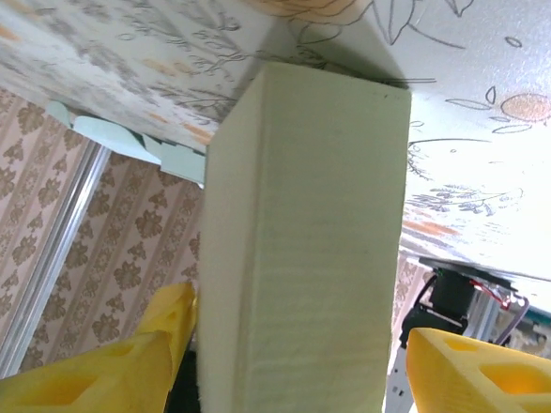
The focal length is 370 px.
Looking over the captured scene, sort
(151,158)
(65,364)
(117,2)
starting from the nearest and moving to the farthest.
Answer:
(65,364), (117,2), (151,158)

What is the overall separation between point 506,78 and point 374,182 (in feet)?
0.113

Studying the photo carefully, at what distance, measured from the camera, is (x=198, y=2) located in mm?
94

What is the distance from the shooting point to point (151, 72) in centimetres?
17.3

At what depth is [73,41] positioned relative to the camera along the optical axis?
0.567 feet

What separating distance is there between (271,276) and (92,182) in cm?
92.4

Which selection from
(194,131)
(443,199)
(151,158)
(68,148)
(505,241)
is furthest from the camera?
(68,148)

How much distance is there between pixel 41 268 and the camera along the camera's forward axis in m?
0.859

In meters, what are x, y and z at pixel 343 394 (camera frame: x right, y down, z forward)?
(0.016, 0.044, 0.085)

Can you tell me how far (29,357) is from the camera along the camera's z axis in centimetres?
88.4

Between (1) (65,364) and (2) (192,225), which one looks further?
(2) (192,225)

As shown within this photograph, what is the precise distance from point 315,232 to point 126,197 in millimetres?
902

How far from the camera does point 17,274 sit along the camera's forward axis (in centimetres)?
81.0

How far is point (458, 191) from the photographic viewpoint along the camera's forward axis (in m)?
0.168

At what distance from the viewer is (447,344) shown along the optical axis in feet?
0.257

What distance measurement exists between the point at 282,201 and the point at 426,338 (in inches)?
1.77

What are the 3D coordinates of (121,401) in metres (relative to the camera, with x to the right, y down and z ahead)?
(-0.029, 0.036, 0.068)

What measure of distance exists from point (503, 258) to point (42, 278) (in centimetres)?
93.5

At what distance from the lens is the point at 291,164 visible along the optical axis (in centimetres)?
8.1

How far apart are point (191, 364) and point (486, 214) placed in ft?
0.635

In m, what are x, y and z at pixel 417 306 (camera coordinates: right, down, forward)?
(0.231, 0.163, 0.588)

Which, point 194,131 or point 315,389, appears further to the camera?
point 194,131

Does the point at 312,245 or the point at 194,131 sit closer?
the point at 312,245
